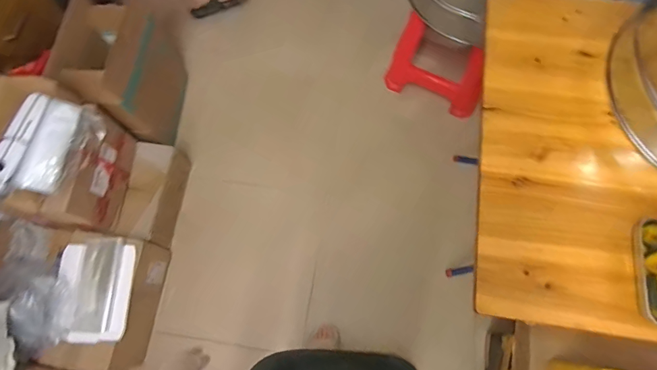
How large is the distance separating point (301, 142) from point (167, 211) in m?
0.57

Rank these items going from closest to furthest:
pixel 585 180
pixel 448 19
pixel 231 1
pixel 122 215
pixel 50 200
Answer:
pixel 585 180 < pixel 50 200 < pixel 448 19 < pixel 122 215 < pixel 231 1

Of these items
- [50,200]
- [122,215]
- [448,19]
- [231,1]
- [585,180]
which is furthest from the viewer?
[231,1]

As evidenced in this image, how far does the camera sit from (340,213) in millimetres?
1509

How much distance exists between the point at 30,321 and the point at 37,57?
806 mm

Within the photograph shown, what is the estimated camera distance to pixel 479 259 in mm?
765

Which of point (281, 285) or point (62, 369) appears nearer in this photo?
point (62, 369)

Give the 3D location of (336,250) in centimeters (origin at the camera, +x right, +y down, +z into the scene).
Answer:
(3.1, 24.4, 147.9)

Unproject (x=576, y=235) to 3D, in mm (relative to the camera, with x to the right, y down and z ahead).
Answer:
(477, 98, 767)

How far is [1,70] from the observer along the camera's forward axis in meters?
1.21

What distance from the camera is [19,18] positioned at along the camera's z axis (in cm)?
118.9

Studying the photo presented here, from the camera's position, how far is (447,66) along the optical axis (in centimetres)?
155.7

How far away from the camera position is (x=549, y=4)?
3.072 feet

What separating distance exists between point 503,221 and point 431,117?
89.2 centimetres

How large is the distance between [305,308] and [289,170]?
0.53m

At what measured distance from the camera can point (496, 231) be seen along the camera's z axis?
2.613 ft

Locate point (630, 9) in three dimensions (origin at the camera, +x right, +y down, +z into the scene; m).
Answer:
(0.675, -0.393, 0.891)

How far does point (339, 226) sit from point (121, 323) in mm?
773

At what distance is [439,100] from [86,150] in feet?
4.14

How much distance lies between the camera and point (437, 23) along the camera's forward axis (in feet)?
4.18

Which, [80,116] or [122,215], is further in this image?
[122,215]

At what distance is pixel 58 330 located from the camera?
3.795 ft

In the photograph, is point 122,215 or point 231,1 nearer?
point 122,215
